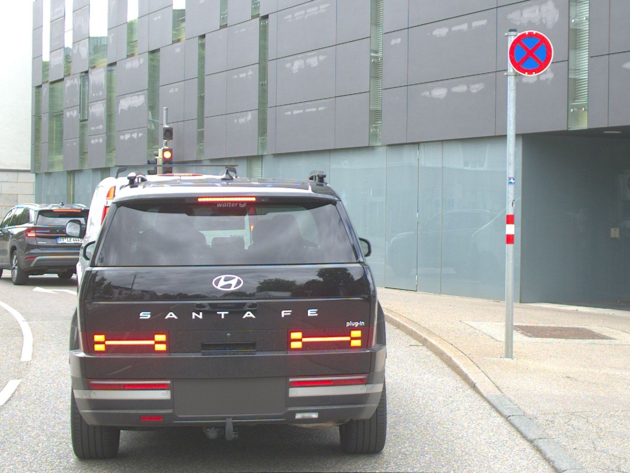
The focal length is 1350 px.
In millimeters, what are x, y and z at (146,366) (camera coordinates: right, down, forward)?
(-916, 702, 7345)

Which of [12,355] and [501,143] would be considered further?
[501,143]

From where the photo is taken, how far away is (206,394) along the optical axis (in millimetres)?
7379

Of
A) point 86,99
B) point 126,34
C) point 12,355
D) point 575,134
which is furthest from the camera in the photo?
point 86,99

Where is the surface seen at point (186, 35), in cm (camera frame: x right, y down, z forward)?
(-353, -550, 3717)

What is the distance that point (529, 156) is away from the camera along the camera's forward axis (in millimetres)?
22343

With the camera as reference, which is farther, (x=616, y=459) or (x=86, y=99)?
(x=86, y=99)

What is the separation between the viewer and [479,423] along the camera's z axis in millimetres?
9621

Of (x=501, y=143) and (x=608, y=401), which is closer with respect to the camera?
(x=608, y=401)

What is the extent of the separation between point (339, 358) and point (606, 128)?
1365 cm

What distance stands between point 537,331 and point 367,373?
28.4ft

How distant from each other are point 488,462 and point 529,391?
108 inches

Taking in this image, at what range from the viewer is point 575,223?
2249 centimetres

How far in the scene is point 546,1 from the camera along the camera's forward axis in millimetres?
21654

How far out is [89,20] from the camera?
45399 millimetres

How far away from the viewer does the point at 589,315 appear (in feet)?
63.7

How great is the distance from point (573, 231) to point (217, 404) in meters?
15.9

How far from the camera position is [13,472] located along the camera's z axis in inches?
314

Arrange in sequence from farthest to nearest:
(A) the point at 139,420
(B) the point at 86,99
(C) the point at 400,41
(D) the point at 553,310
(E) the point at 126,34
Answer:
1. (B) the point at 86,99
2. (E) the point at 126,34
3. (C) the point at 400,41
4. (D) the point at 553,310
5. (A) the point at 139,420

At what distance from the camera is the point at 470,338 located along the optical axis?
1470 centimetres

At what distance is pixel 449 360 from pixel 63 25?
123 feet

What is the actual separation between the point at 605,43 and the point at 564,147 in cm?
265

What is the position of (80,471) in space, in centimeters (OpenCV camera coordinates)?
(-139, 138, 800)
